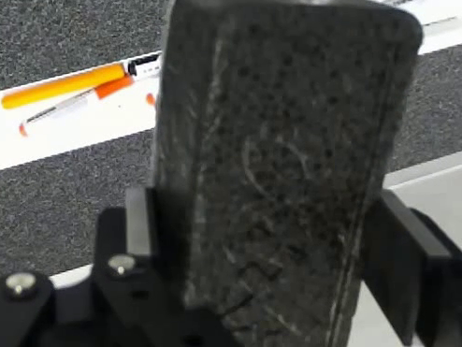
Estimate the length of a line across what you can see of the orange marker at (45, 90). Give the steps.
True size ≈ 13.5 cm
Edge pixels: (2, 103), (124, 69)
Apparent size = sqrt((124 - 2)^2 + (103 - 69)^2) = 127 px
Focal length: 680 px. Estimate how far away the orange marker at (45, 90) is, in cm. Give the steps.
Distance = focal length * true size / apparent size = 680 * 13.5 / 127 = 72.3 cm
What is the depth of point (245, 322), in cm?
16.0
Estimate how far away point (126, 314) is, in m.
0.11
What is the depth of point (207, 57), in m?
0.14
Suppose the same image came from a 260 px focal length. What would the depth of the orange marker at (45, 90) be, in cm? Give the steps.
Distance = focal length * true size / apparent size = 260 * 13.5 / 127 = 27.6 cm
